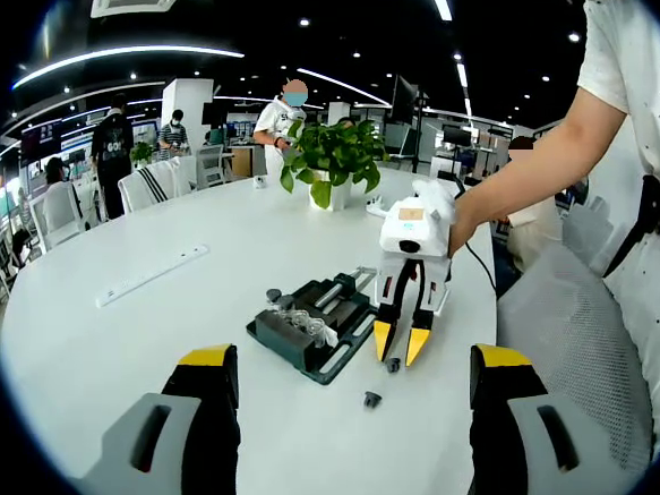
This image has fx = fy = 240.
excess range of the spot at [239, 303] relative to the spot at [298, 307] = 6 cm
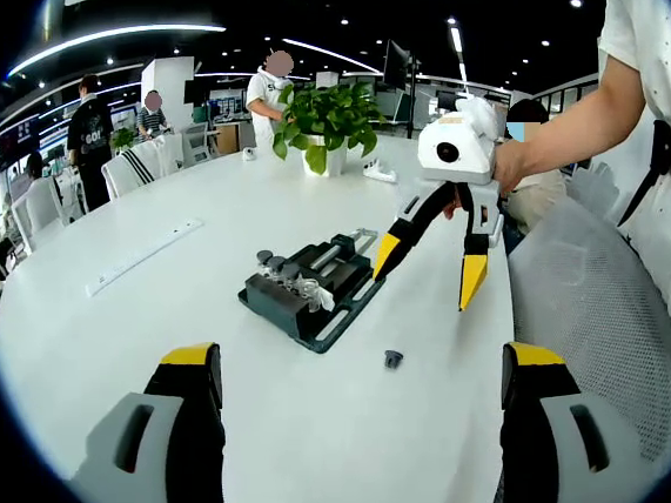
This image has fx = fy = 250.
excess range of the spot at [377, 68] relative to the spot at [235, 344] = 450 cm
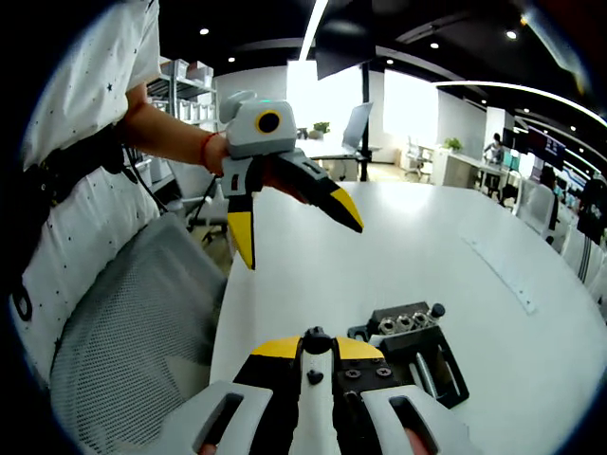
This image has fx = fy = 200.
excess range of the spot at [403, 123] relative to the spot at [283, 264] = 336 cm
